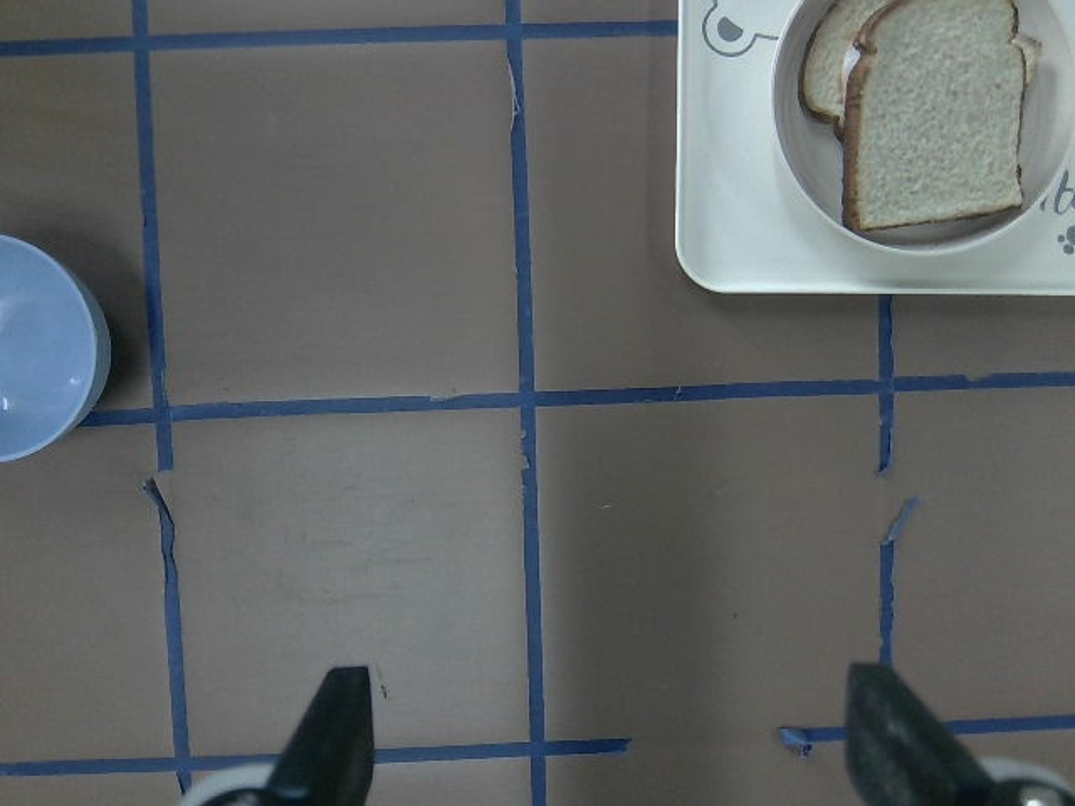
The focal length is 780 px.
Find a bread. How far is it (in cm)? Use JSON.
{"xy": [934, 116], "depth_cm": 47.7}
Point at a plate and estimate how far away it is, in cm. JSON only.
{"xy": [803, 170], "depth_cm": 51.2}
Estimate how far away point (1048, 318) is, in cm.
52.4
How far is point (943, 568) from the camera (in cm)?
52.4
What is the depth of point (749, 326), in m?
0.52
